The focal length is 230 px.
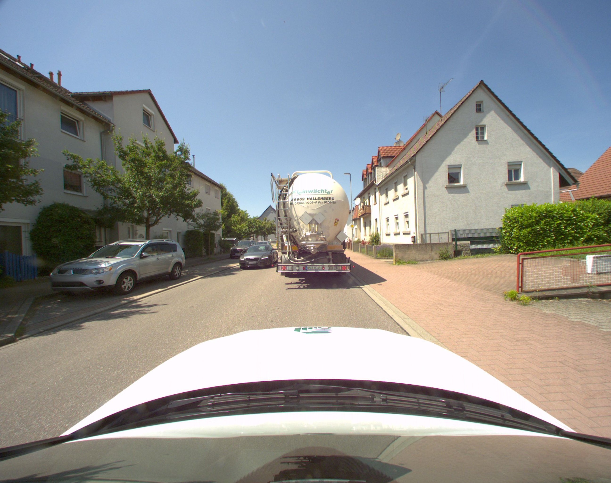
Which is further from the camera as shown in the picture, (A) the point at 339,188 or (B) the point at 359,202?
(B) the point at 359,202

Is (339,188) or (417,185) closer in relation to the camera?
(339,188)

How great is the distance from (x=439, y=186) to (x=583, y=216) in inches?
267

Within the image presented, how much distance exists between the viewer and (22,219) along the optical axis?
364 inches

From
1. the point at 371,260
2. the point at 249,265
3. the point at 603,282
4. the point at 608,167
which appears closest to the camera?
the point at 603,282

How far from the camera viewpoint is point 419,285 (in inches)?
267

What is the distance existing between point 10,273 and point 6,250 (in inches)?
87.9

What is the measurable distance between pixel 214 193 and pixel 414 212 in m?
22.6

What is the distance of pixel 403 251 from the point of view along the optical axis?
12.0 metres

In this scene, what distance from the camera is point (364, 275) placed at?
9.32 m

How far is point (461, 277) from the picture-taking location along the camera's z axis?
7.30 meters

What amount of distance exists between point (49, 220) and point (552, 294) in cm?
1683

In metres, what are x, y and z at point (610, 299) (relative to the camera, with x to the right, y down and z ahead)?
(6.06, 1.17, 4.60)

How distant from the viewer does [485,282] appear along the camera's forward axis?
6381mm

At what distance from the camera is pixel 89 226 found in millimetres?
10554

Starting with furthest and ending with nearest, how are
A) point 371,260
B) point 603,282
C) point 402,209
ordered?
1. point 402,209
2. point 371,260
3. point 603,282

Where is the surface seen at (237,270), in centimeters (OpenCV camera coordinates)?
(-399, 165, 1273)

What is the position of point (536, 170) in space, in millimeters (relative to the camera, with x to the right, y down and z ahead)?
(14903, -4527, 15050)

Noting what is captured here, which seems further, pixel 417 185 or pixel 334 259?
pixel 417 185

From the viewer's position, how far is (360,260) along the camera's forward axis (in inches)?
599

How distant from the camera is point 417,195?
1551cm

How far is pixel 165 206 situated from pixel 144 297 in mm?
5171

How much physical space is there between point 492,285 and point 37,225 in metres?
16.9
